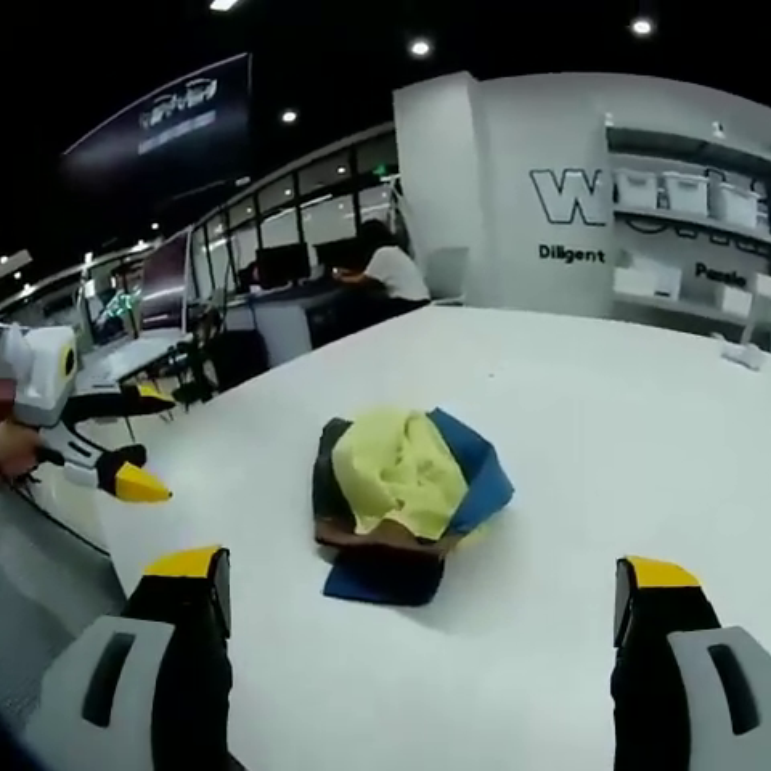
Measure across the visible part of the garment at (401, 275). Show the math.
True span ≈ 27.3 cm
Opposite edges: (385, 292), (414, 263)
Apparent span = sqrt((414 - 385)^2 + (292 - 263)^2) = 41 px
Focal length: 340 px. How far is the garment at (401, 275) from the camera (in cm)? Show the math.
Depth = focal length * true span / apparent span = 340 * 27.3 / 41 = 226.4 cm
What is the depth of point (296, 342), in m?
2.236
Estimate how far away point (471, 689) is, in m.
0.150
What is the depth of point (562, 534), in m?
0.258
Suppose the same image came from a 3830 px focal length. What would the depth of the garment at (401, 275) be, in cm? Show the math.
Depth = focal length * true span / apparent span = 3830 * 27.3 / 41 = 2550.2 cm
